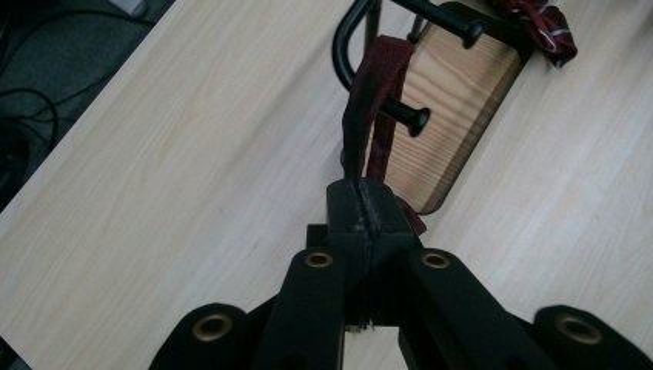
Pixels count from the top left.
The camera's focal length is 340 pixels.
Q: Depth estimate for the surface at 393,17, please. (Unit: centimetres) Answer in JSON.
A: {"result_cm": 35.7}
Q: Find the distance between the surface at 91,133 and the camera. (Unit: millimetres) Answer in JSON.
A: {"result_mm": 368}
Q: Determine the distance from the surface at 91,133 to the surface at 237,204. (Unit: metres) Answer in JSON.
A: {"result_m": 0.193}
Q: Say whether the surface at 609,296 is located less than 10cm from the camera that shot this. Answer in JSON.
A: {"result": false}
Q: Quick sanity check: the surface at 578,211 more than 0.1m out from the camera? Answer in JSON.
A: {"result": true}
